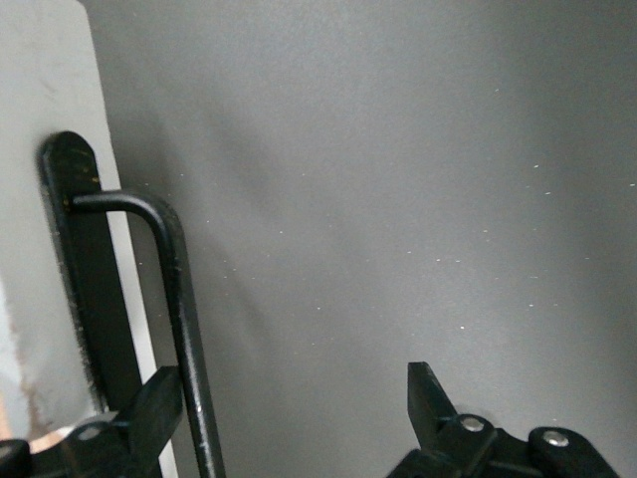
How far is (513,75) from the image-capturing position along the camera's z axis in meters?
0.271

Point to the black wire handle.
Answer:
(179,300)

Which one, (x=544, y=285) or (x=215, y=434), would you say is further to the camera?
(x=544, y=285)

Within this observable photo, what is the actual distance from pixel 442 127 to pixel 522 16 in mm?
90

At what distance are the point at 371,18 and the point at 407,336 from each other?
9.26 inches

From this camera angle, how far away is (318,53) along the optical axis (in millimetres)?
264

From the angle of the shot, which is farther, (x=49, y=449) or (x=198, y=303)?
(x=198, y=303)

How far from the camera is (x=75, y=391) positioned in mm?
131

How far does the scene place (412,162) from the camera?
0.282 meters

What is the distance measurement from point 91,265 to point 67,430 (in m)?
0.056

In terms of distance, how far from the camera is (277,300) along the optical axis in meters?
0.300

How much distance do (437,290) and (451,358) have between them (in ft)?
0.197

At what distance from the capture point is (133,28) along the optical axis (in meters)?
0.257

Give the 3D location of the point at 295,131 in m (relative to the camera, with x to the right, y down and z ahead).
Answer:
(-0.019, -0.079, 0.275)

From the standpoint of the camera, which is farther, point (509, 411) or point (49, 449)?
point (509, 411)

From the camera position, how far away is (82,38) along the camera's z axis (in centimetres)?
15.4

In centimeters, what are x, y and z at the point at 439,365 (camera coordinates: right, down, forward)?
(9.7, 10.1, 31.6)

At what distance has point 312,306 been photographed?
0.302 metres
